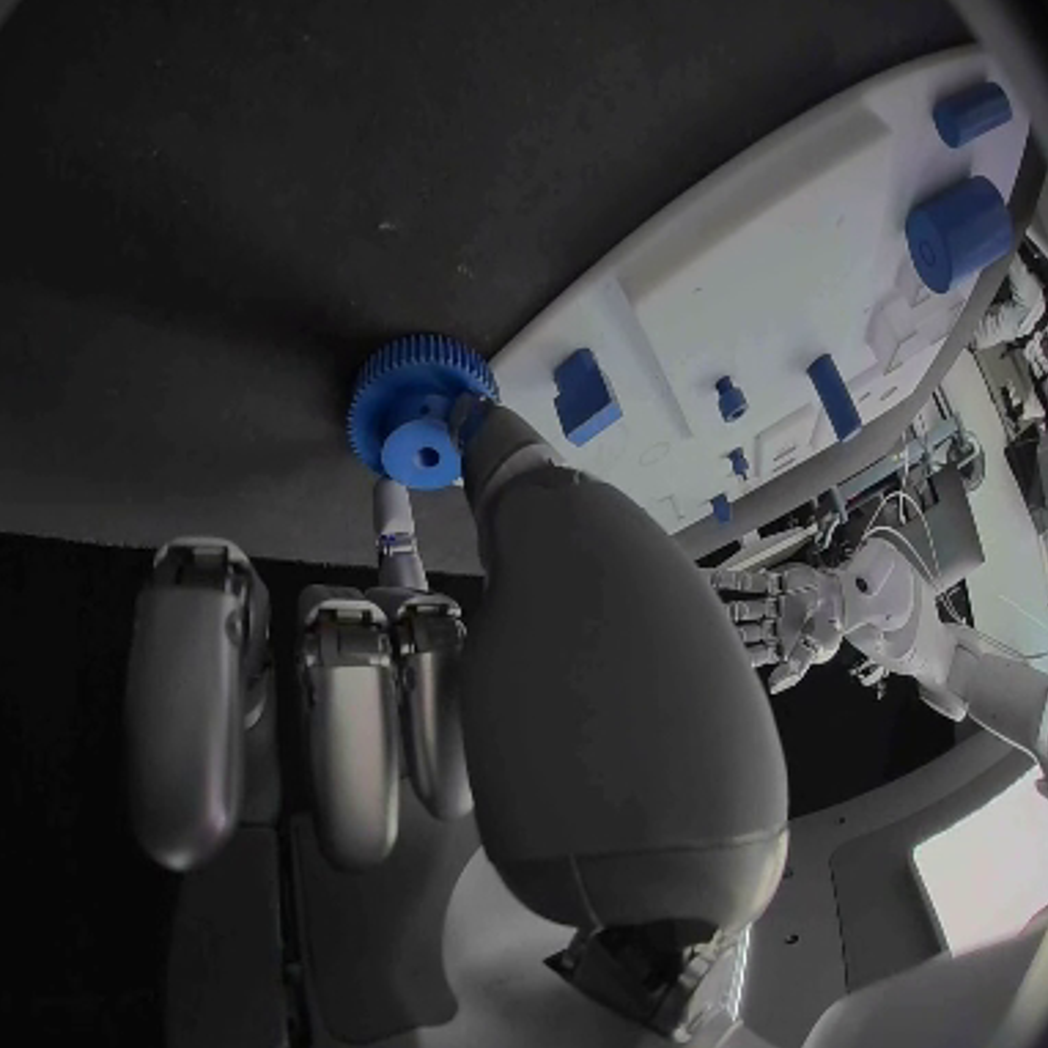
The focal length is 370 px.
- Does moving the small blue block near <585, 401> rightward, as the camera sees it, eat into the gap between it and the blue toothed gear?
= no
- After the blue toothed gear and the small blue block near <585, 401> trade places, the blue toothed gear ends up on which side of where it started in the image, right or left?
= right
